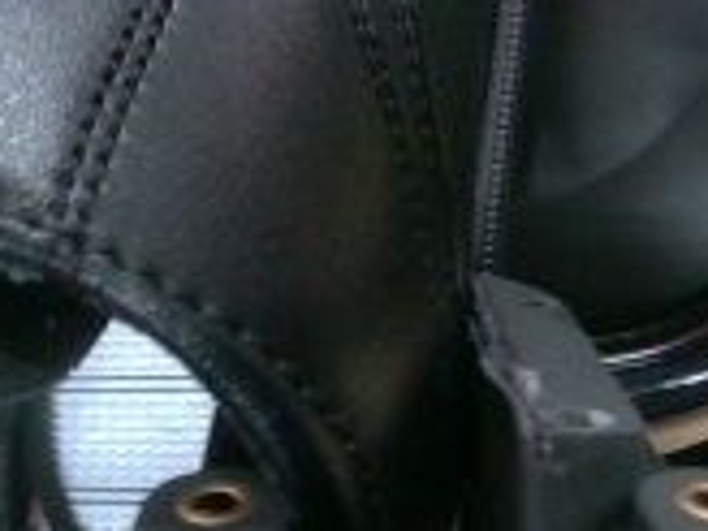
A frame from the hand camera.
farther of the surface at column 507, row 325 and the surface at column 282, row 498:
surface at column 507, row 325
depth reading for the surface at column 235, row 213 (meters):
0.07
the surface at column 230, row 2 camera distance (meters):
0.08
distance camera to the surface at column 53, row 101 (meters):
0.07
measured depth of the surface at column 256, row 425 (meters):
0.07
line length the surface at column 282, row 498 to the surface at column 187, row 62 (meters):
0.03
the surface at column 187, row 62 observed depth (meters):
0.07
